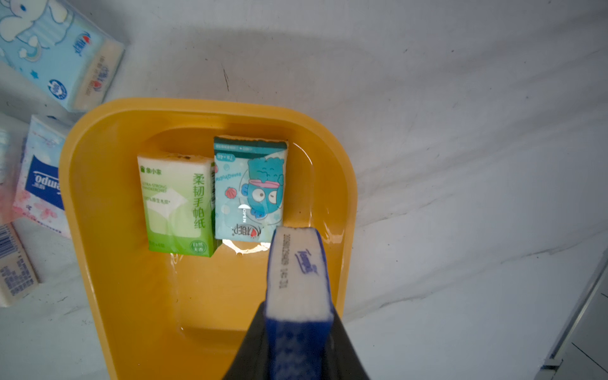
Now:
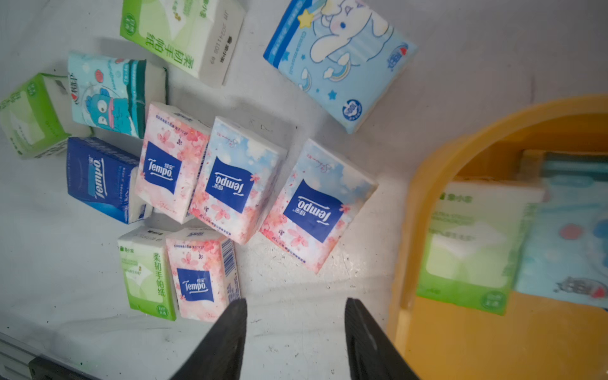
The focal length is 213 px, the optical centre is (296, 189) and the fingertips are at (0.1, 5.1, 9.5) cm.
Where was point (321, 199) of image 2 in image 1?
[54, 172]
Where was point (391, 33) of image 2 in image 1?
[71, 21]
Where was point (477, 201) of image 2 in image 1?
[164, 173]
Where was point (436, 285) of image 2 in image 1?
[160, 240]
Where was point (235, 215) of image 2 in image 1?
out of view
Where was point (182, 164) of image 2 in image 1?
out of view
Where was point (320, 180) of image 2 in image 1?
[49, 154]
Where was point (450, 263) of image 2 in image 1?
[162, 222]
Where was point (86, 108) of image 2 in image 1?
out of view
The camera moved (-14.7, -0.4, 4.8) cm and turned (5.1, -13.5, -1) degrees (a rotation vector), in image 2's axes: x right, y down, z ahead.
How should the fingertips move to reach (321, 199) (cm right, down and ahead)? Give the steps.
Same point in image 1: (54, 172)
Lens distortion: small
Without the rotation = (54, 172) rotated by (-5.1, 13.5, 1) degrees = (147, 189)
Shift in x = 147 - 321 = -174 px
Pixels from centre = 147 - 296 = -149 px
Depth = (focal length × move right - pixels from centre × move ahead) / shift = (213 × (-14.7) - (-149) × 4.8) / (-174) = (-3131.1 - (-715.2)) / (-174) = -2415.9 / (-174) = 13.9 cm
Right of the camera = (x - centre x) × depth / focal length = (321 - 296) × 13.9 / 213 = 1.6 cm
Down from the camera = (y - centre y) × depth / focal length = (199 - 189) × 13.9 / 213 = 0.7 cm
From the fingertips = (right, down, depth) - fingertips = (1.6, 0.7, 13.9) - (0.1, 5.1, 9.5) = (1.5, -4.4, 4.4) cm
If I closed now, would that point be between the fingertips? no
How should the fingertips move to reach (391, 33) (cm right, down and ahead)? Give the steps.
Same point in image 1: (71, 21)
Lens distortion: small
Without the rotation = (71, 21) rotated by (-5.1, 13.5, 1) degrees = (168, 72)
Shift in x = 168 - 391 = -223 px
Pixels from centre = 168 - 296 = -128 px
Depth = (focal length × move right - pixels from centre × move ahead) / shift = (213 × (-14.7) - (-128) × 4.8) / (-223) = (-3131.1 - (-614.4)) / (-223) = -2516.7 / (-223) = 11.3 cm
Right of the camera ≈ 5.1 cm
Down from the camera ≈ -7.8 cm
From the fingertips = (right, down, depth) - fingertips = (5.1, -7.8, 11.3) - (0.1, 5.1, 9.5) = (5.0, -12.9, 1.8) cm
If I closed now, would that point be between the fingertips? no
